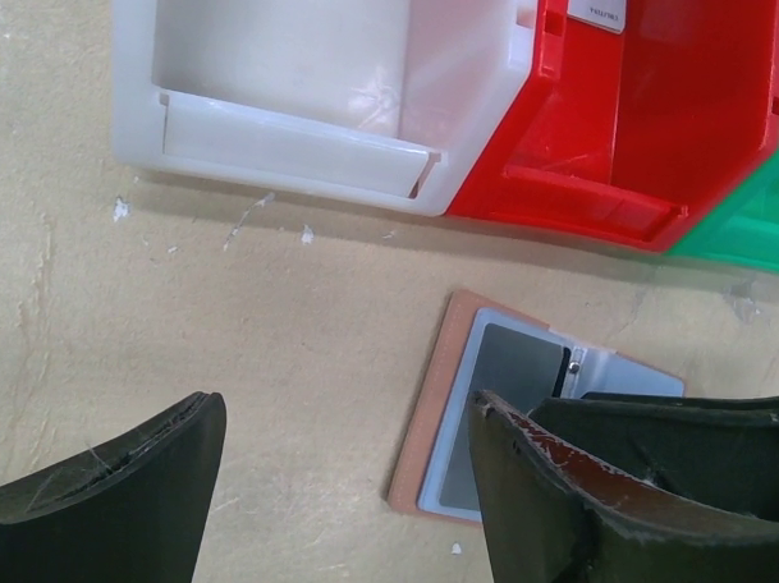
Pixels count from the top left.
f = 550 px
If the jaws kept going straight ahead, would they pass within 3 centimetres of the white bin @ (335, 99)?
Yep
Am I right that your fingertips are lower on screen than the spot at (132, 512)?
Nope
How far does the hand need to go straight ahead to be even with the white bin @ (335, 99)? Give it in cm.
Around 13.8 centimetres
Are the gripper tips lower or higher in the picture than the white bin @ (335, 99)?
Lower
